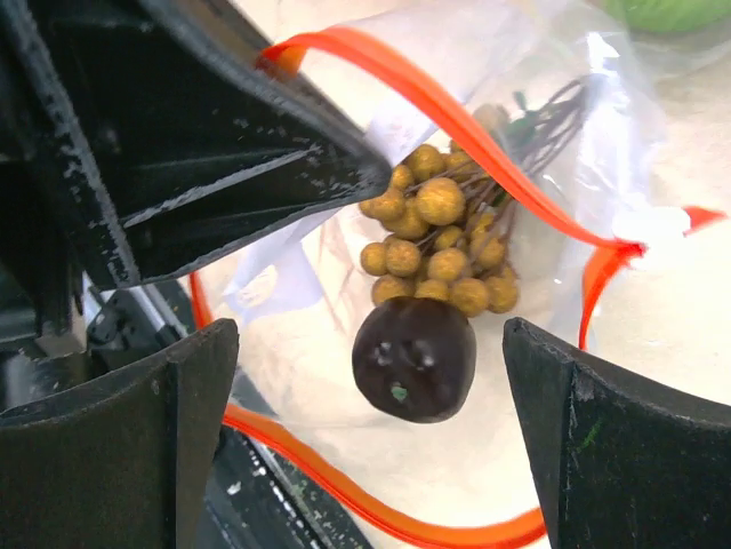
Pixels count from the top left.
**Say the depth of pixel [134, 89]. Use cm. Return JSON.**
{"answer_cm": 8.3}

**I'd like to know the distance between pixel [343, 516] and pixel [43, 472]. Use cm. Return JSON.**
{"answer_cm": 31.7}

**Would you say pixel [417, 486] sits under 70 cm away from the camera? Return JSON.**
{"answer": true}

